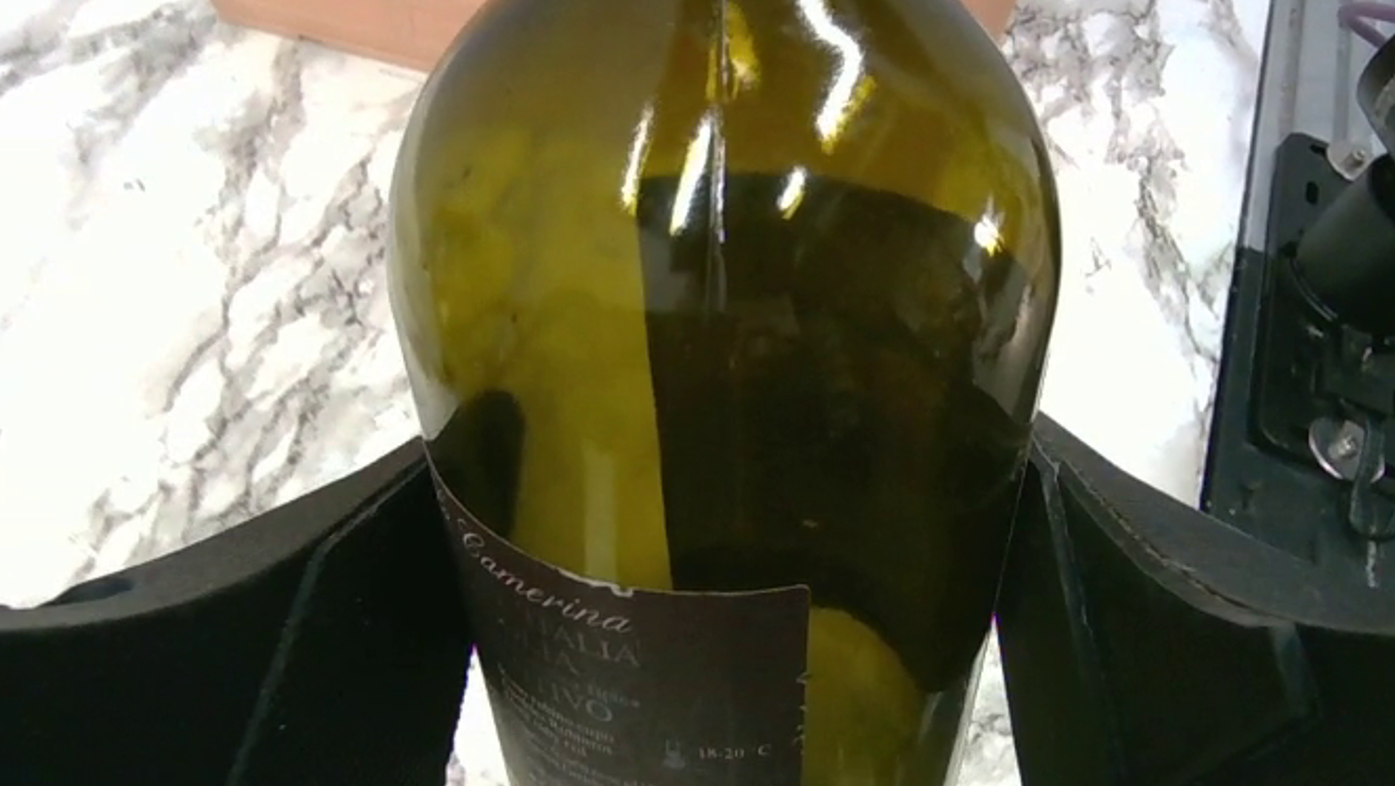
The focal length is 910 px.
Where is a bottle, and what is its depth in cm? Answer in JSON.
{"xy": [725, 204], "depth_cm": 7.8}
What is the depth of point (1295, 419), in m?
0.36
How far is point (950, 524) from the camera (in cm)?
9.8
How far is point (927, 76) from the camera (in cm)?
8.5
